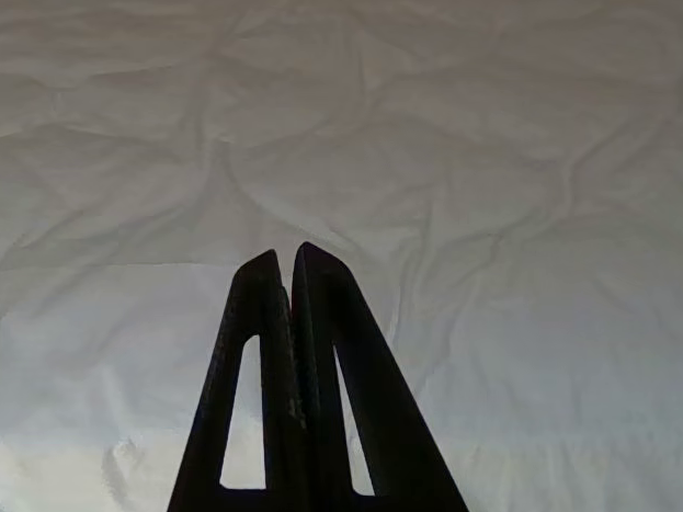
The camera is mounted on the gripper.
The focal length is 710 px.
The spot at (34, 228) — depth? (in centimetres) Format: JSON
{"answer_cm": 51.9}
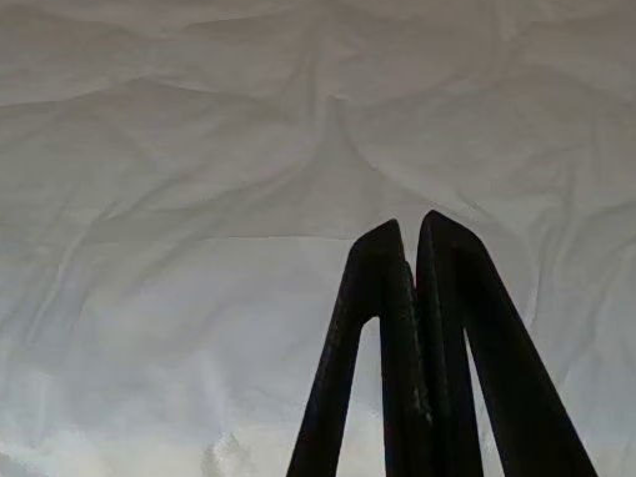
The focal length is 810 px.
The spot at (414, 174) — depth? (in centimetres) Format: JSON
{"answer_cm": 56.1}
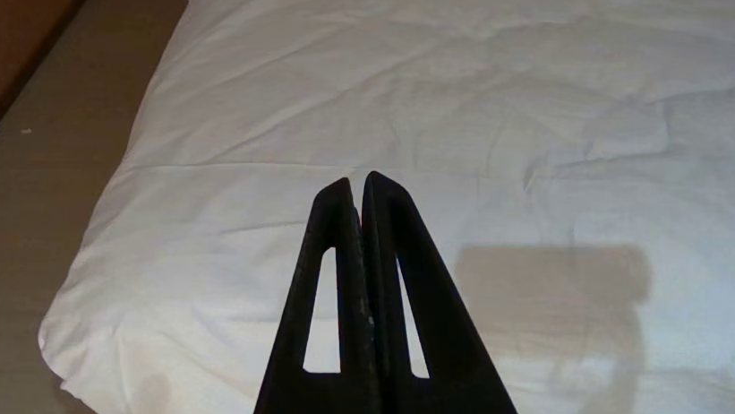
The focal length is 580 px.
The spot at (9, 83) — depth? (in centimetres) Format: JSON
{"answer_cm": 156.2}
